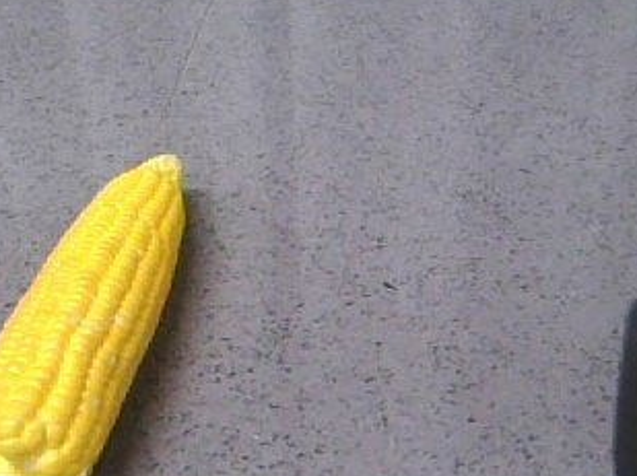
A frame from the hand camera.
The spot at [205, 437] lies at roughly 36 cm from the camera.
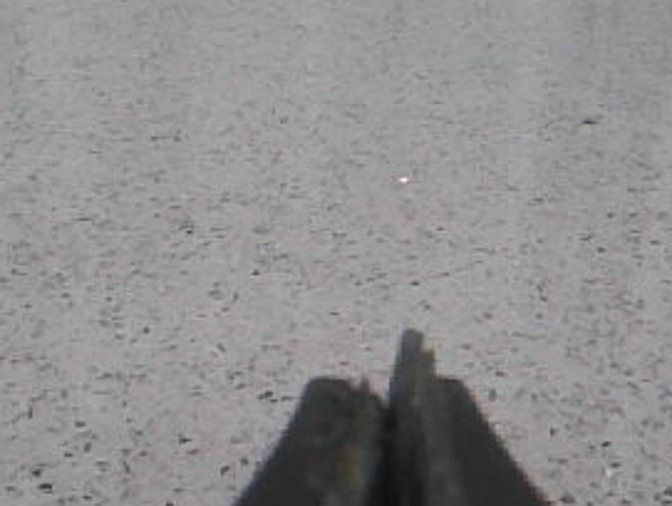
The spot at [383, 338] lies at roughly 29 cm from the camera.
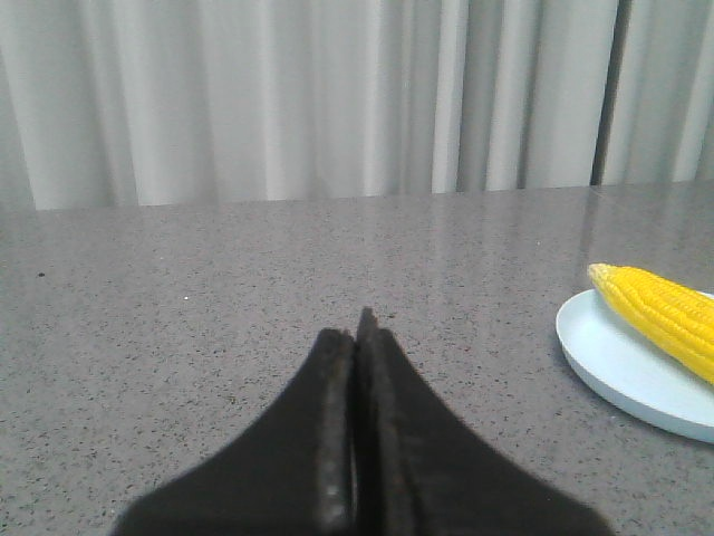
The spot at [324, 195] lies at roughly 80 cm from the camera.
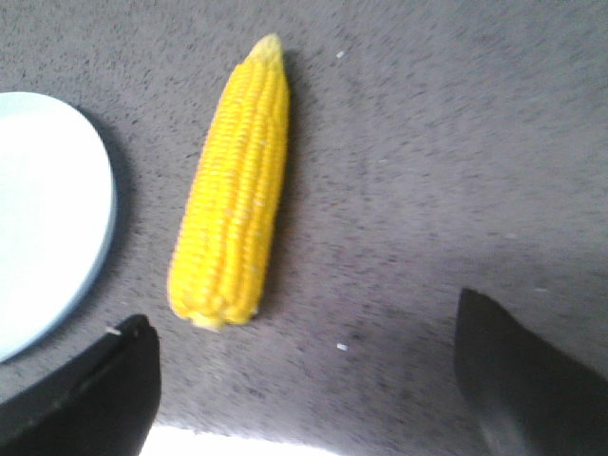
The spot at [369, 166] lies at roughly 29 cm from the camera.
